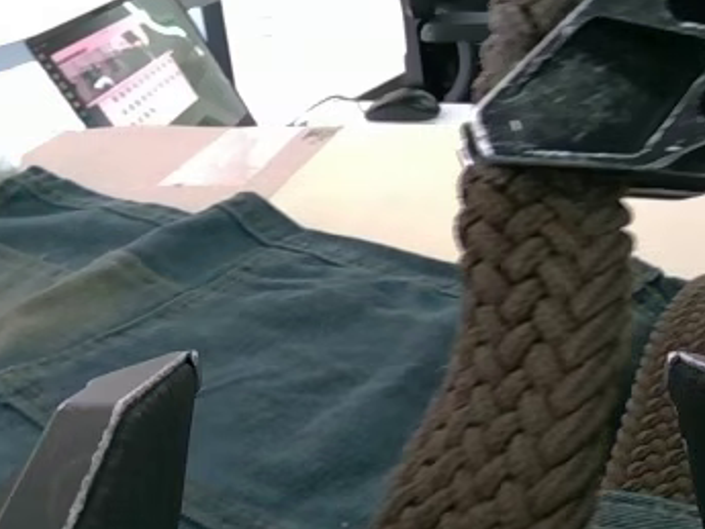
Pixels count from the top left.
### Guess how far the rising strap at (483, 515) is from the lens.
approx. 77 millimeters

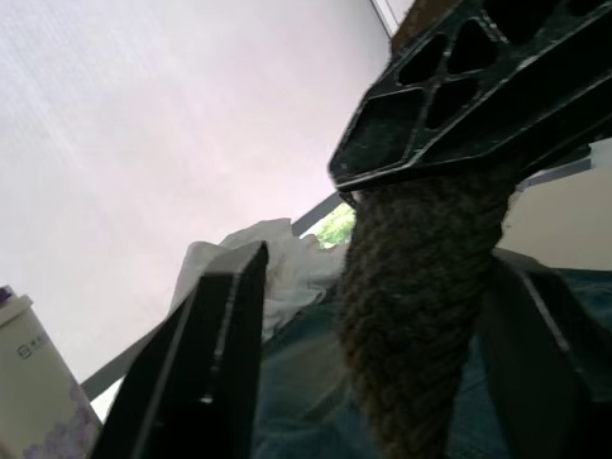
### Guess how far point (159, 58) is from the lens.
approx. 973 millimeters

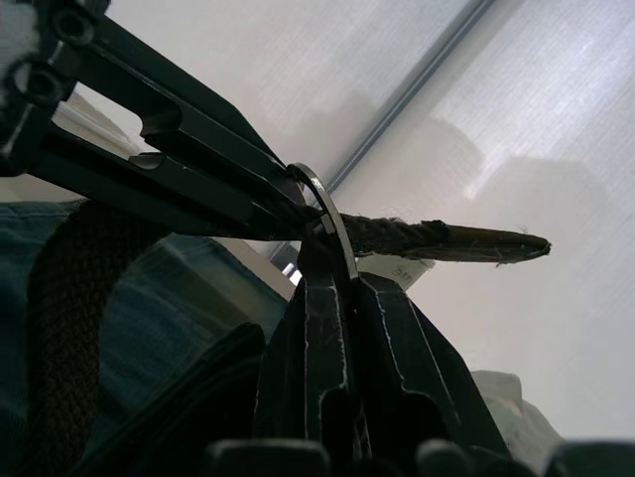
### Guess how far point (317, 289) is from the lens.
approx. 78 millimeters

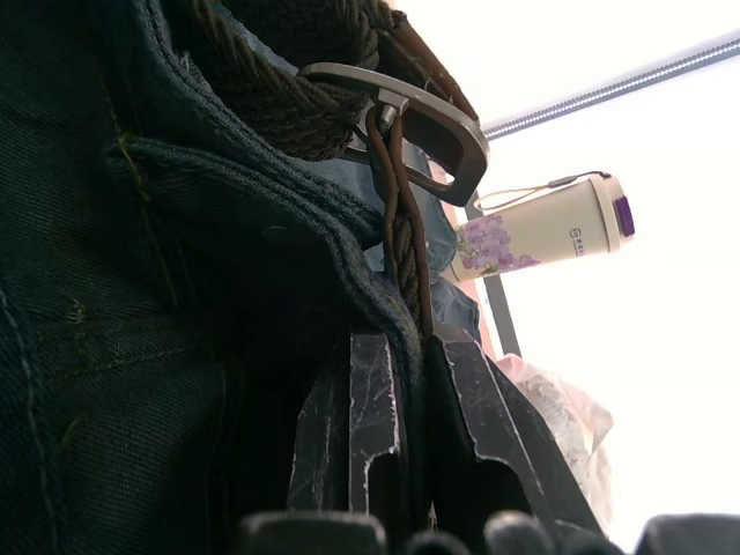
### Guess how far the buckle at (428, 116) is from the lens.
approx. 114 millimeters

